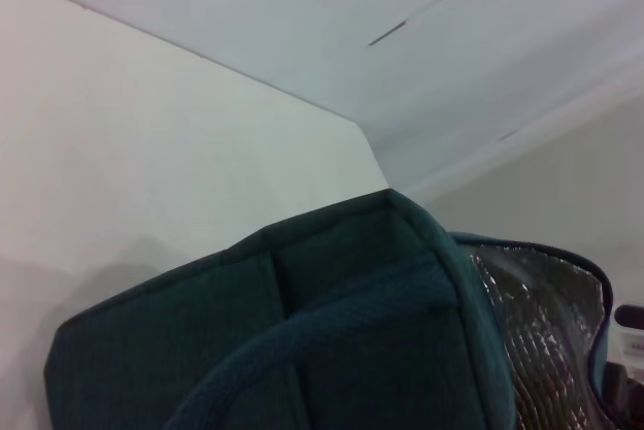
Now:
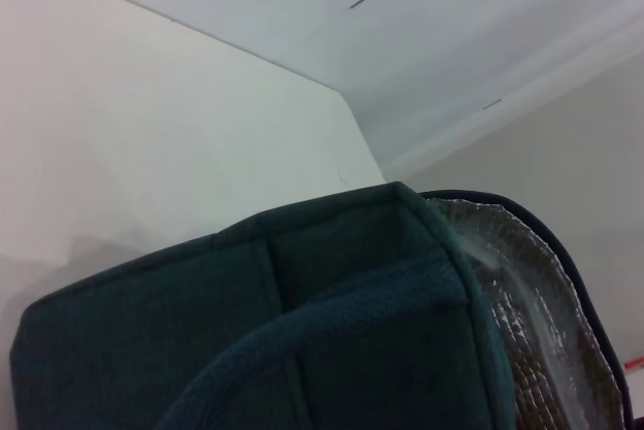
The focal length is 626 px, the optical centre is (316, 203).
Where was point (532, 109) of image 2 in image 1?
[546, 141]
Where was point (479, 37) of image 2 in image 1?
[494, 72]
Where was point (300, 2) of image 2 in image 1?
[321, 39]
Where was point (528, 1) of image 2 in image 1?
[542, 39]
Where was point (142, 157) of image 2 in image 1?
[169, 185]
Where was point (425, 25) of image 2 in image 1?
[440, 60]
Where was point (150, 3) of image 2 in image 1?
[180, 39]
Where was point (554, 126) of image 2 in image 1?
[569, 158]
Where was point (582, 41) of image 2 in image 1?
[596, 77]
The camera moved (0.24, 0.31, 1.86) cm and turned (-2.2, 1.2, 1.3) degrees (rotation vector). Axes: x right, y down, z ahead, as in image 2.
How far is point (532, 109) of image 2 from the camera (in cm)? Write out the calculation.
Match in image 1: (546, 141)
Lens distortion: small
With the camera's turn undone = (546, 141) rotated by (2.2, -1.2, -1.3) degrees = (531, 112)
Parallax in y = 112 - 109 = 3 px, too small to triangulate
Estimated depth ≈ 147.4 cm
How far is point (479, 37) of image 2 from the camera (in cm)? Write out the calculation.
Match in image 1: (494, 72)
Lens distortion: small
With the camera's turn undone = (494, 72) rotated by (2.2, -1.2, -1.3) degrees = (478, 44)
Parallax in y = 44 - 37 = 7 px, too small to triangulate
Estimated depth ≈ 86.0 cm
